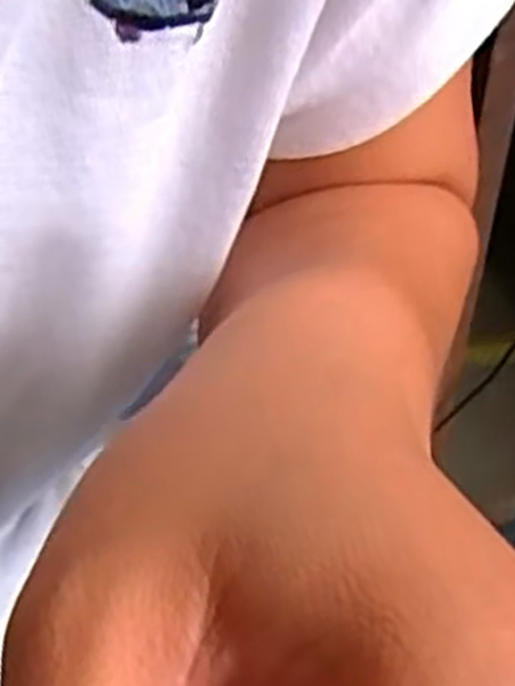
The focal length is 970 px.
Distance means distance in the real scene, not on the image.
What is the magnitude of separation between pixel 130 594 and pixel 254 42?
0.16m

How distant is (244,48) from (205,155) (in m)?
0.03

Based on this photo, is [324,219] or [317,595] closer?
[317,595]

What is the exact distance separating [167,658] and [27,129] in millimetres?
148

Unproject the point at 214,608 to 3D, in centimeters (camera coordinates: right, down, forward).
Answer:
(-0.5, 2.9, 10.3)

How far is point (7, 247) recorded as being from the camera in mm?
230

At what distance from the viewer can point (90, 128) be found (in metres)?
0.22

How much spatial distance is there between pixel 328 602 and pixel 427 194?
0.760 ft

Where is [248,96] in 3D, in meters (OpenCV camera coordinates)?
(-0.002, -0.056, 0.242)

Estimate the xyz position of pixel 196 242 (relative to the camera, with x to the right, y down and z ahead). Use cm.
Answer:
(-1.6, -2.5, 26.8)

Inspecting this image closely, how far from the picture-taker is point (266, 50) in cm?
23.6

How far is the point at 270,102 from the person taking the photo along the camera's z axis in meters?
0.24

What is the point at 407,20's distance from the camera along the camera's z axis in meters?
0.26

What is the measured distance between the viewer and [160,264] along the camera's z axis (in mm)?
272

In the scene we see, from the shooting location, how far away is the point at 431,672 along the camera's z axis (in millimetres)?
86

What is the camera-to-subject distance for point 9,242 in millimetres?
230

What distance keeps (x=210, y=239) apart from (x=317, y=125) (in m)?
0.04

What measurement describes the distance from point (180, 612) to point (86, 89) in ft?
0.47

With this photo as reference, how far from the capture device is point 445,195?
0.32 metres
